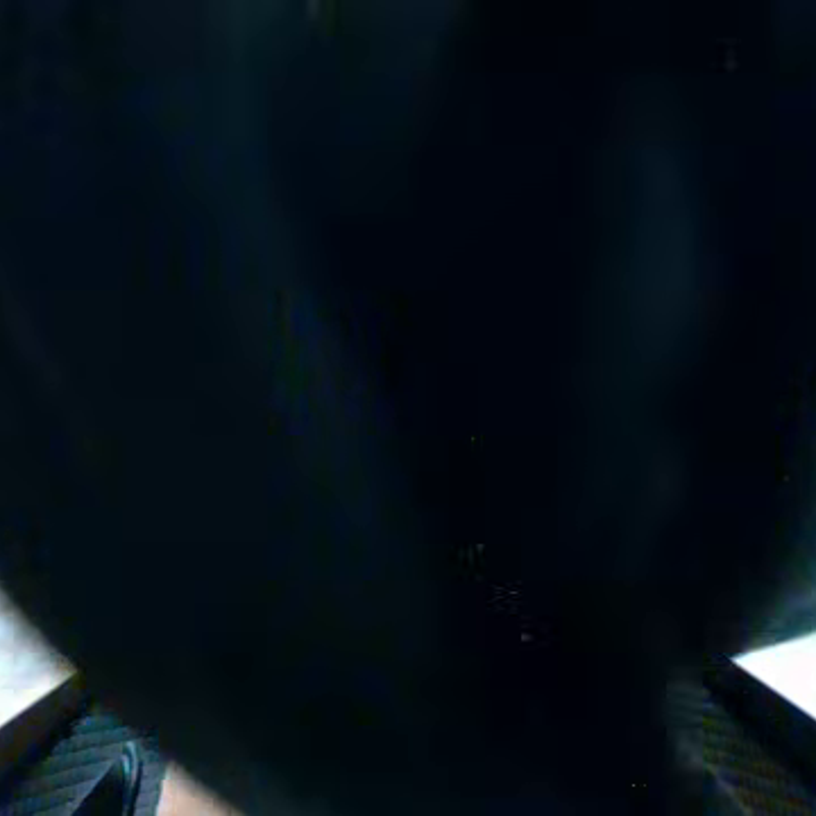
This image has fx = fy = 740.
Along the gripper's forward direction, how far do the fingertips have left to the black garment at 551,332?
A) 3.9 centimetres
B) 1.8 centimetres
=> B
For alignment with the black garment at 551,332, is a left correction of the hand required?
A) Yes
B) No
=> B
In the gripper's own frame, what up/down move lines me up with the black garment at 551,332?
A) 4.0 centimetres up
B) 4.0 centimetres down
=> A
